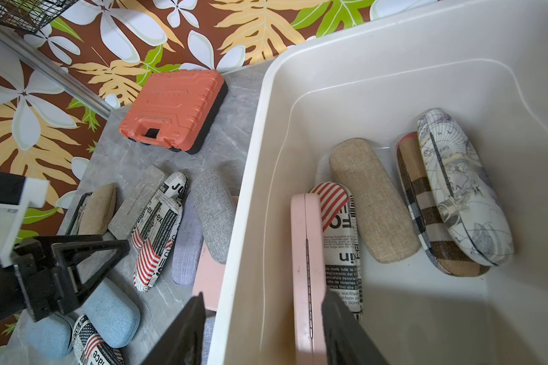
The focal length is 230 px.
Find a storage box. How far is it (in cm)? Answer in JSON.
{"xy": [480, 55], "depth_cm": 20.3}
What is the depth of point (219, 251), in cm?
31.3
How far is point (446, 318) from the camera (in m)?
0.236
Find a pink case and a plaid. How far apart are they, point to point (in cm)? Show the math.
Pink case: pixel (308, 255), depth ~ 21.2 cm
Plaid: pixel (444, 252), depth ~ 21.9 cm
Difference in the image plane ~ 13.4 cm
Depth difference = 21.9 - 21.2 = 0.7 cm
Straight-line distance = sqrt(difference in the image plane**2 + depth difference**2) = sqrt(13.4**2 + 0.7**2) = 13.4 cm
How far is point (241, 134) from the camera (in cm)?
47.8
